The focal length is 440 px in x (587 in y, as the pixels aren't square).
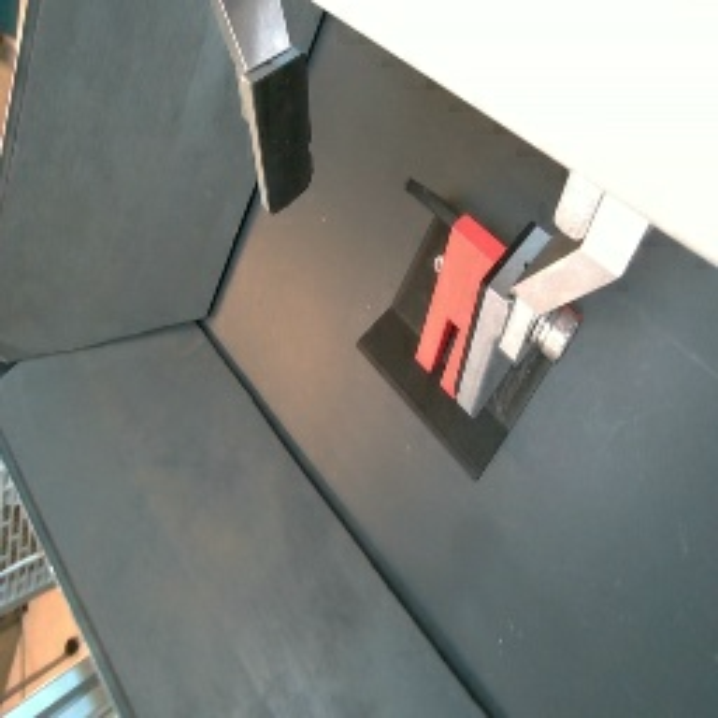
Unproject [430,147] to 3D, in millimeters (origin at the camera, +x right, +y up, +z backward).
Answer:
(63, 126, -346)

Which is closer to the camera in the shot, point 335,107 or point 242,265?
point 335,107

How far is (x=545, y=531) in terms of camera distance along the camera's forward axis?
32.2 centimetres

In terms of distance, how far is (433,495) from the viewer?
364 mm

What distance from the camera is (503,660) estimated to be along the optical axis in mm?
343

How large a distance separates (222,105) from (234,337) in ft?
0.561

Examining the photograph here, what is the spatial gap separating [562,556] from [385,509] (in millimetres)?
142

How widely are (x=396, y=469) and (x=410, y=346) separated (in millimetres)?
85

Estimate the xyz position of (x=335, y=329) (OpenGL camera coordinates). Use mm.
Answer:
(-14, 20, -401)

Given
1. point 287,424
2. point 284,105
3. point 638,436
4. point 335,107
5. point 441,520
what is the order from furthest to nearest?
point 287,424 > point 335,107 > point 441,520 > point 638,436 > point 284,105

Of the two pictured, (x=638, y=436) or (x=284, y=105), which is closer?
(x=284, y=105)

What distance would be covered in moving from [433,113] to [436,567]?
278mm

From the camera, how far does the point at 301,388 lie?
425 millimetres

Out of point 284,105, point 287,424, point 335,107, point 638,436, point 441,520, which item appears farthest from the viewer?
point 287,424

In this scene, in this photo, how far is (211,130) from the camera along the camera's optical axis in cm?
40.4

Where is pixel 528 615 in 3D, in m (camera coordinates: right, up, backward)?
(0.136, -0.147, -0.332)

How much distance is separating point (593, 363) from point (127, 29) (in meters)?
0.420

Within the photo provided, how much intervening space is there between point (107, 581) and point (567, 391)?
39.6 centimetres

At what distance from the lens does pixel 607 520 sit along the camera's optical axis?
0.987ft

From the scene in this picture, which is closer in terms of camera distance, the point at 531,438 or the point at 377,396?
the point at 531,438

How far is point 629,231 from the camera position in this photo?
90 millimetres

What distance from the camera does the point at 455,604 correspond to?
361 mm

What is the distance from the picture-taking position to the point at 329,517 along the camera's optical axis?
402 millimetres
